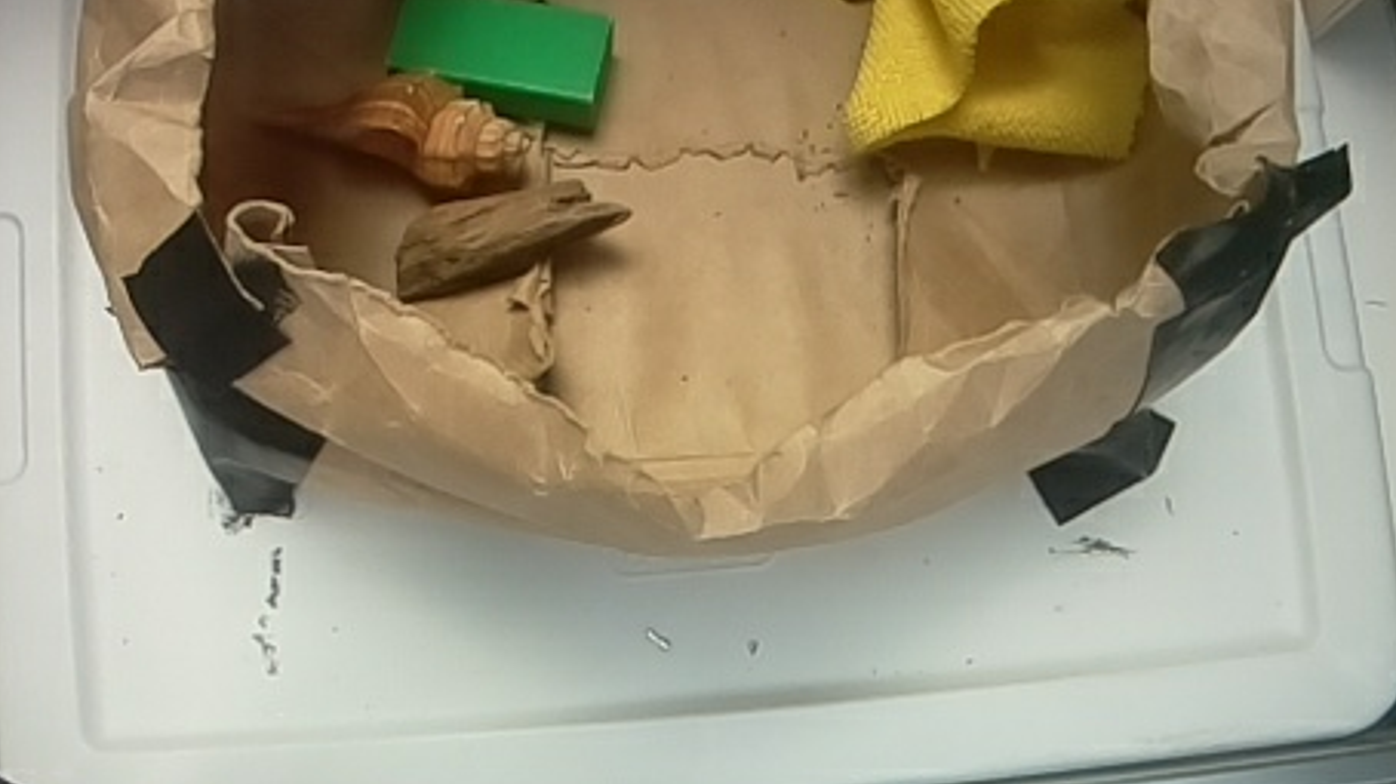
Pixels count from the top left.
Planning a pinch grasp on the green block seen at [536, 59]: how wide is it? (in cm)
About 3.1 centimeters, judging by the image.
